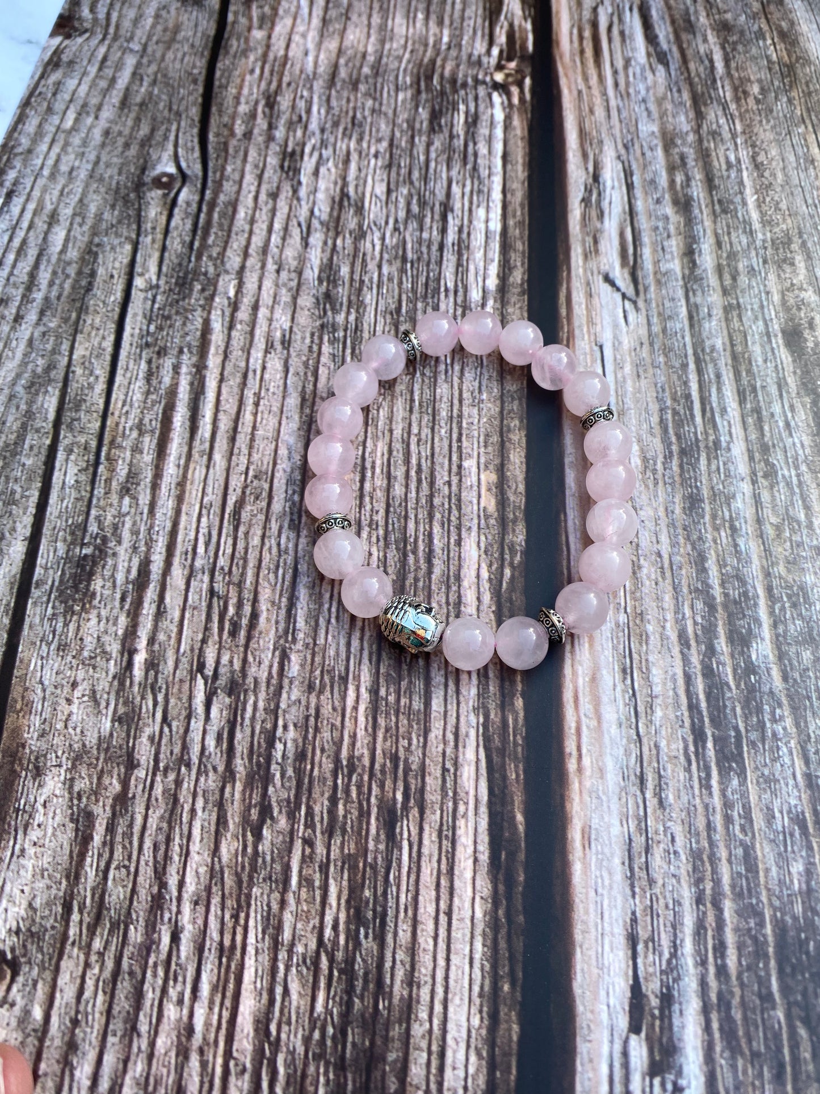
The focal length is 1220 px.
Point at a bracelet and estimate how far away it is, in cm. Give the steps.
Pixel: (600, 488)
Endpoints: (390, 337), (551, 642)
Span in the image = √((551 − 390)² + (642 − 337)²) = 345 px
Physical span ≈ 6.8 cm
Depth = focal length × physical span ÷ span in the image = 1220 × 6.8 ÷ 345 = 24.0 cm
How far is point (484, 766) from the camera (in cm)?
21.8
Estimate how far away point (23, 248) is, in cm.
26.3
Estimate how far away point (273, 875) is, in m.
0.209
